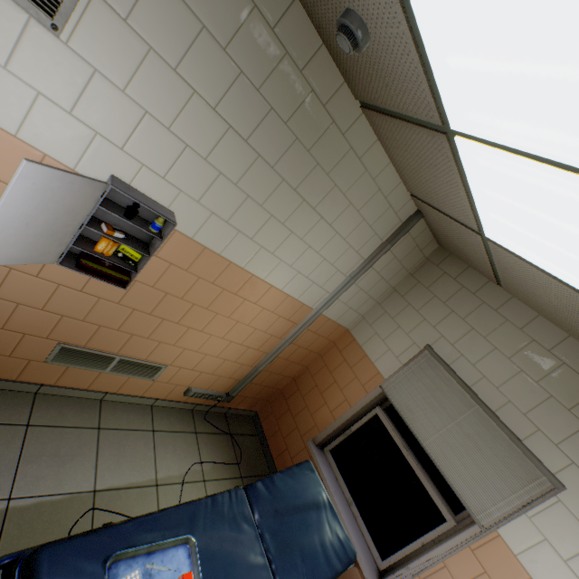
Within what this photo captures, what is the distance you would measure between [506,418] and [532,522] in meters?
0.69

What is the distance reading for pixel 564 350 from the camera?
2322 mm

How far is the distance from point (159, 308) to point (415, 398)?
2.49 metres

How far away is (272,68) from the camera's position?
1.64 metres

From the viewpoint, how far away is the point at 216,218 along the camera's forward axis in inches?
81.4

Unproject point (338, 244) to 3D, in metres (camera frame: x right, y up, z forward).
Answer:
(0.46, 0.42, 2.70)

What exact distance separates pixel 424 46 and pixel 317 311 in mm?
2356

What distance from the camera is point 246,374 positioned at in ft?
11.2

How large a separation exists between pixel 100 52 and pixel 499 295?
340cm

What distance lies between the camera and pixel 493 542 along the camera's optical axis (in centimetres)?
217

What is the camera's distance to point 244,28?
4.88 feet

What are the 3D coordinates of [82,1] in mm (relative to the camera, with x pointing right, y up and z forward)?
(-878, 1224, 1229)

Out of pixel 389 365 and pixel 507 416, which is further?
pixel 389 365

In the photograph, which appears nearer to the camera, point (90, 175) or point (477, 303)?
point (90, 175)

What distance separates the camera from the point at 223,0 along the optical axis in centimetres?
139

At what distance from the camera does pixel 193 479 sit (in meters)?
2.80

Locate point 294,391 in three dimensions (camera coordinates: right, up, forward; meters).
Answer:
(0.07, -1.34, 3.81)

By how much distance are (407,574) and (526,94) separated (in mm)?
3325

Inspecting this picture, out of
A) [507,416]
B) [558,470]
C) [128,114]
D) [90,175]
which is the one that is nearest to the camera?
[128,114]

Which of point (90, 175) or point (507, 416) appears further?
point (507, 416)

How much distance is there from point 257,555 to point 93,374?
1.90 metres

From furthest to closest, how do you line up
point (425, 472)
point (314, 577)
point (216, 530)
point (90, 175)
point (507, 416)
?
point (425, 472), point (507, 416), point (314, 577), point (216, 530), point (90, 175)

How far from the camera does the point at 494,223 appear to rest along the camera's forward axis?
1779mm
